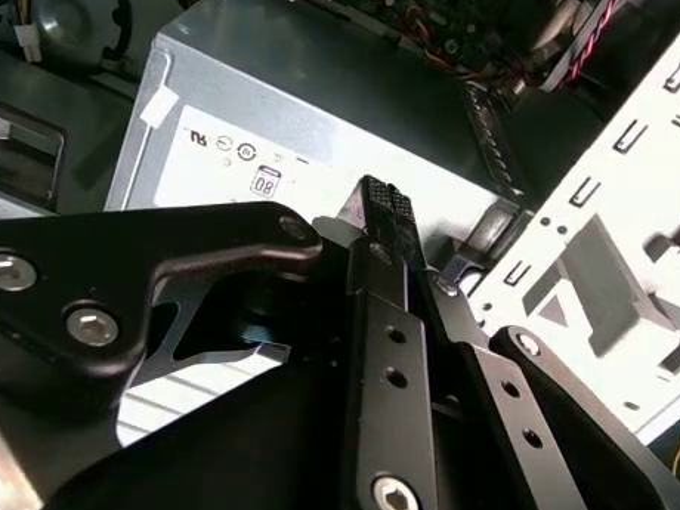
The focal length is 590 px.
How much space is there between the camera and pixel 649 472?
9.2cm

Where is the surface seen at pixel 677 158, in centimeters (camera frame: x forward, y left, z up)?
(36.1, -21.1, 6.0)

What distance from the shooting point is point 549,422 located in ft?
0.349

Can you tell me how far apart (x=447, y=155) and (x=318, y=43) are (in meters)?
0.084

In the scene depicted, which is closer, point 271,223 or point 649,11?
point 271,223

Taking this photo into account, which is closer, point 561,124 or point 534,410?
point 534,410

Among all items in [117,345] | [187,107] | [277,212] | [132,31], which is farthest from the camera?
[132,31]

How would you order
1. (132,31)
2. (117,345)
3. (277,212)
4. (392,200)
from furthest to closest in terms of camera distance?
(132,31) → (392,200) → (277,212) → (117,345)

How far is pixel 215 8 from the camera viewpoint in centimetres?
23.1

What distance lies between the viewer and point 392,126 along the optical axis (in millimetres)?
217

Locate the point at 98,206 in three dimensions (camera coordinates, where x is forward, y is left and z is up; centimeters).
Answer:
(25.1, 10.4, 2.1)

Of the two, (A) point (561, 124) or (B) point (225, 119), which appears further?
(A) point (561, 124)

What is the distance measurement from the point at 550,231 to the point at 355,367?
5.51 inches

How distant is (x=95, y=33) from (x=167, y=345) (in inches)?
11.73

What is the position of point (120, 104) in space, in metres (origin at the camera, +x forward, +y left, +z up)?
(0.347, 0.130, 0.090)

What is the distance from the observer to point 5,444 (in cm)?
6.6

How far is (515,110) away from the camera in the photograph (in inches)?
11.63

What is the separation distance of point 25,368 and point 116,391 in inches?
0.41

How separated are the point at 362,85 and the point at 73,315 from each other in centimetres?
19.0

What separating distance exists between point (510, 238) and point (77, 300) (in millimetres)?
165

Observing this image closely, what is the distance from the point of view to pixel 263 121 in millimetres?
200

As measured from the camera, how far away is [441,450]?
8.6 centimetres

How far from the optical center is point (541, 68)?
19.7 centimetres
